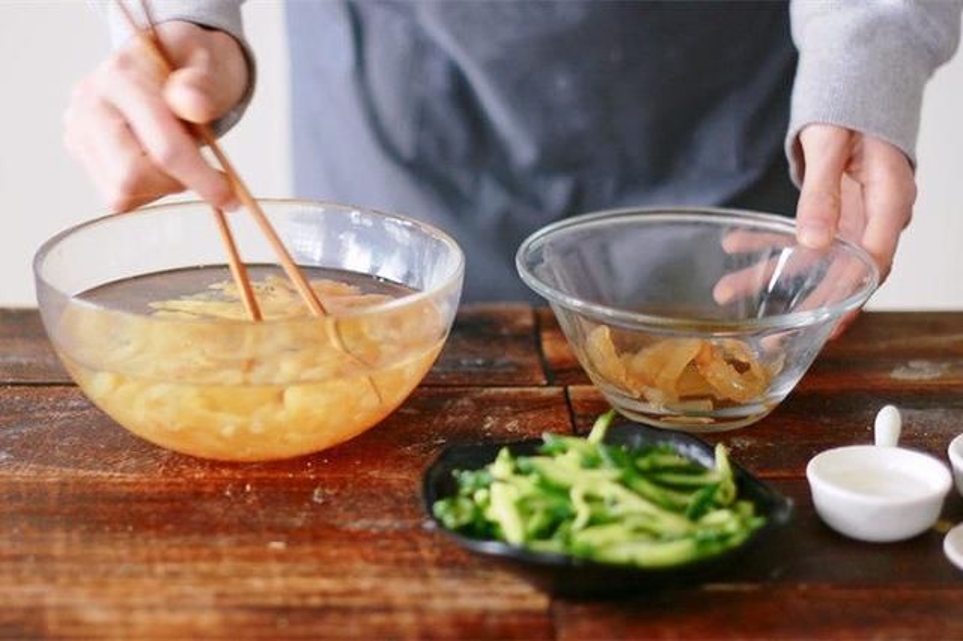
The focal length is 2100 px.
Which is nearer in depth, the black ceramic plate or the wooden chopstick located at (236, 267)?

the black ceramic plate

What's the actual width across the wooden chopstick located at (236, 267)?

0.7 centimeters

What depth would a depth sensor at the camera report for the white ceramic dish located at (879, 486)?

104.5 centimeters

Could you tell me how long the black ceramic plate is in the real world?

16.1 centimeters

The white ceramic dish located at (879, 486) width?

6.6 centimeters

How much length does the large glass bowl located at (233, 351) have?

20.5 centimeters

